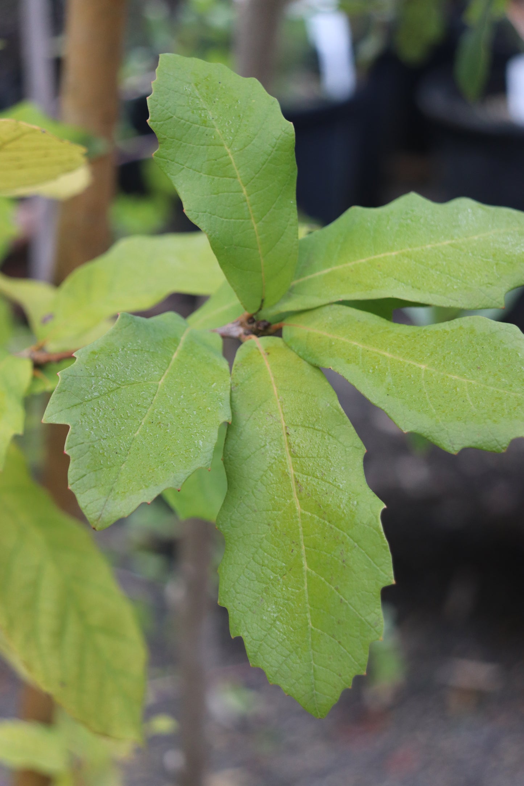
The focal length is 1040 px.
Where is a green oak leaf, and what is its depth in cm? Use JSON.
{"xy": [298, 530], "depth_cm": 30.1}
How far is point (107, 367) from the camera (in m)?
0.30
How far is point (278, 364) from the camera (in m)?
0.32
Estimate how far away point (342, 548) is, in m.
0.30
